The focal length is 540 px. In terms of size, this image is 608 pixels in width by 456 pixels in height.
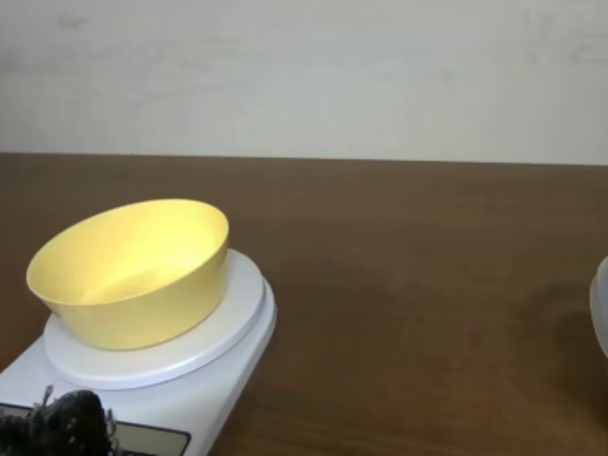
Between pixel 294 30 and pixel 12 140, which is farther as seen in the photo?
pixel 12 140

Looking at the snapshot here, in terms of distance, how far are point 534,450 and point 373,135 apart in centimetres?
41.9

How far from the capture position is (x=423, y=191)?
550mm

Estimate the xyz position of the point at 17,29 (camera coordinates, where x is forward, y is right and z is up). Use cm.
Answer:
(71.3, -35.5, 24.9)

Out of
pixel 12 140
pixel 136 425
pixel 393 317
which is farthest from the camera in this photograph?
pixel 12 140

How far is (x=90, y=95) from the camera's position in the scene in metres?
0.727

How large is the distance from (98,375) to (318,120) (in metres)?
0.403

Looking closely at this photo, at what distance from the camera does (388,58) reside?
57.5 cm

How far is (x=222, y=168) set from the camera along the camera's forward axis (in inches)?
26.61

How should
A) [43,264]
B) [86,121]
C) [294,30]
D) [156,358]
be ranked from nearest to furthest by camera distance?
[156,358], [43,264], [294,30], [86,121]

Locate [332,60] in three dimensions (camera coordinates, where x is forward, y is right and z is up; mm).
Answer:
(596, 33, 186)

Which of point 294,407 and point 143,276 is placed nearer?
point 294,407

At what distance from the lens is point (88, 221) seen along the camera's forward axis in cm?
38.7

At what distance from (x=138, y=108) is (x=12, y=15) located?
18.5 cm

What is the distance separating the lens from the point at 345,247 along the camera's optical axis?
475mm

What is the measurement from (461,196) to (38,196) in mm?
486

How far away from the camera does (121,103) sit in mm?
718

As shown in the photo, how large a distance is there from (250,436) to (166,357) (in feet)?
0.221

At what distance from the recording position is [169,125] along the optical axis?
0.710 m

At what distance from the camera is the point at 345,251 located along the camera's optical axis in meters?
0.473

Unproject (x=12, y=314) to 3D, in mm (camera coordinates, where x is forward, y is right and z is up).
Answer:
(457, -230, -69)

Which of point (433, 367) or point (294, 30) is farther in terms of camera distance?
point (294, 30)

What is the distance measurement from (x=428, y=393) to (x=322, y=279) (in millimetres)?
147
